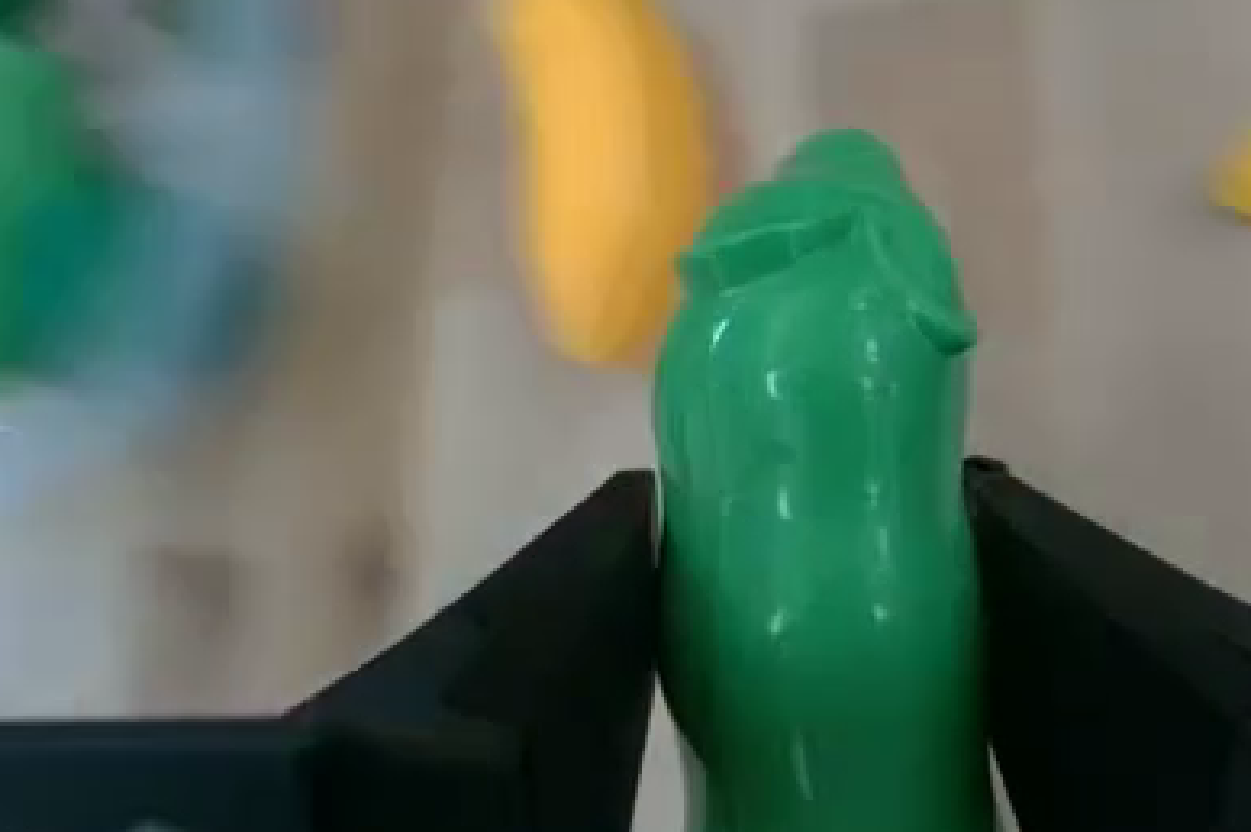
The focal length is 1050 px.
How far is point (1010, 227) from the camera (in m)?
0.192
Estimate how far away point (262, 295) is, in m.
0.247
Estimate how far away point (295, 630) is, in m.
0.232
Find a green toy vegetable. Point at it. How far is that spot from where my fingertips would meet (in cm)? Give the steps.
Where the fingertips would meet: at (800, 515), depth ≈ 11.0 cm
Green toy vegetable: at (814, 485), depth ≈ 8.3 cm
Forward = object depth - fingertip depth = 8.3 - 11.0 = -2.7 cm
Right of the fingertips ≈ -0.1 cm
Down from the fingertips ≈ -0.7 cm
Straight-line distance = √(forward² + right² + down²) = √((-2.7)² + (-0.1)² + (-0.7)²) = 2.8 cm
